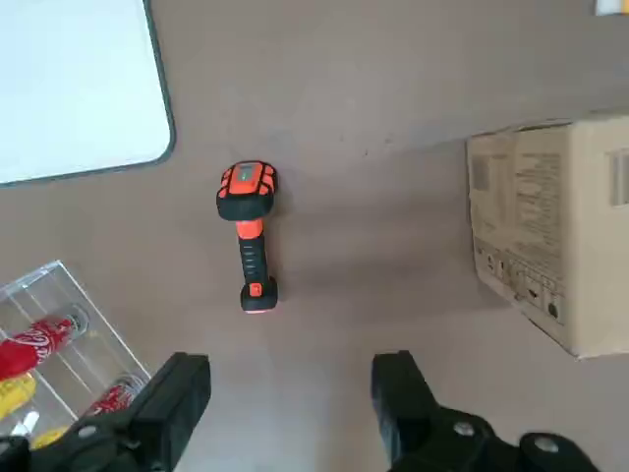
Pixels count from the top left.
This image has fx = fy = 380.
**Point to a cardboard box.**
(556, 220)

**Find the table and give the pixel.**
(393, 88)

